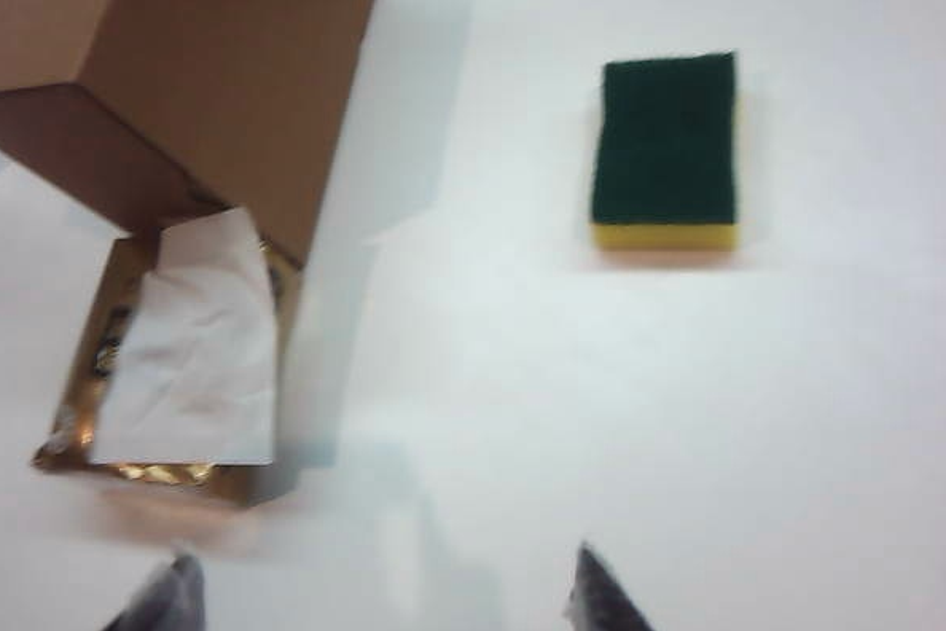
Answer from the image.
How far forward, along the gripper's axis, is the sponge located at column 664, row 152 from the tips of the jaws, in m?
0.285 meters.
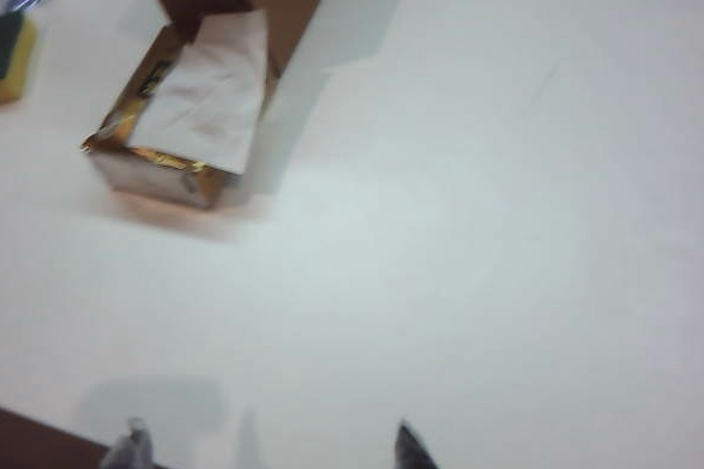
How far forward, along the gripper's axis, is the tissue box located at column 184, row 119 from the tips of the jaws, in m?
0.321 meters.
